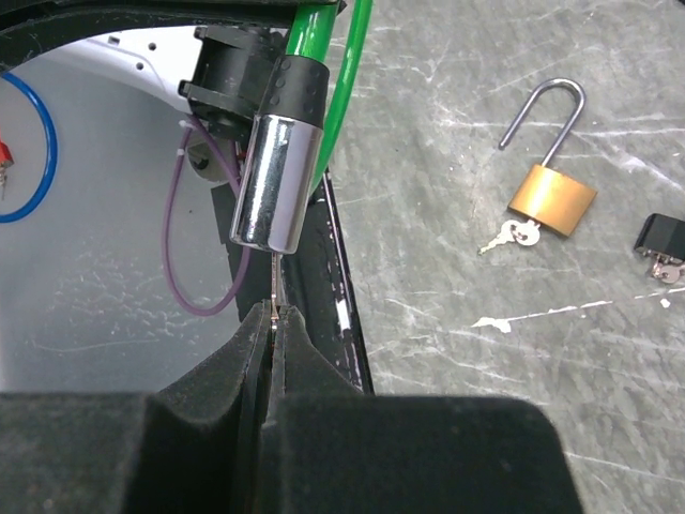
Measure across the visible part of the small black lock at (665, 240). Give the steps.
Actual span: about 3.4 cm
Endpoints: (658, 258), (675, 219)
Span in the image = sqrt((675 - 658)^2 + (258 - 219)^2) = 43 px
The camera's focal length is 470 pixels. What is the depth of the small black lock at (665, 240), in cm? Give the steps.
Distance from the camera = focal length * actual span / span in the image = 470 * 3.4 / 43 = 37.2 cm
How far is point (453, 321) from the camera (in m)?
0.43
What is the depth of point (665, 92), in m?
0.39
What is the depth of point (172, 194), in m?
0.54
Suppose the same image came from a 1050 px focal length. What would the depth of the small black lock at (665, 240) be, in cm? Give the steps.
Distance from the camera = focal length * actual span / span in the image = 1050 * 3.4 / 43 = 83.0 cm
